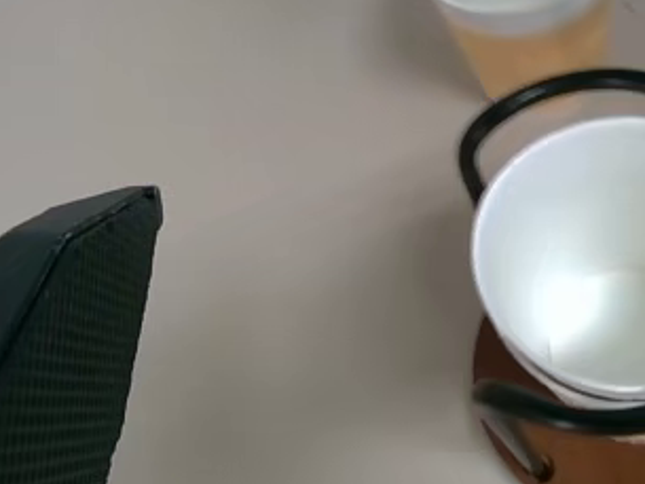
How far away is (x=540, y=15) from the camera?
0.920 feet

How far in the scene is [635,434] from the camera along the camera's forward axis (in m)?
0.18

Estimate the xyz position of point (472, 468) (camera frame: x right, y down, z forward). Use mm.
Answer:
(53, 80, 304)

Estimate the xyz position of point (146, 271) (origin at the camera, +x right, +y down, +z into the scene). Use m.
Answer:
(-0.021, 0.003, 0.100)

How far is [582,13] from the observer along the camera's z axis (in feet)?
0.95

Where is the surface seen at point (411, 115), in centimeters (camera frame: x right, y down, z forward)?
(4.0, -5.7, 37.1)

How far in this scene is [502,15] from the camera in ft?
0.92

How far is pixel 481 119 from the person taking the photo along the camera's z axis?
0.22 metres

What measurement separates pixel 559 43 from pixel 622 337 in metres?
0.11

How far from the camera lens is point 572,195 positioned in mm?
244

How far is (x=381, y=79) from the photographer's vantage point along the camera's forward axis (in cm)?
38.5

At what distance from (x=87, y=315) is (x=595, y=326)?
0.832 feet

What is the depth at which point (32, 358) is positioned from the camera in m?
0.07

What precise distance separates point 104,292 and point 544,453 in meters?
0.24

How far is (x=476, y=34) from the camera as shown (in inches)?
11.64
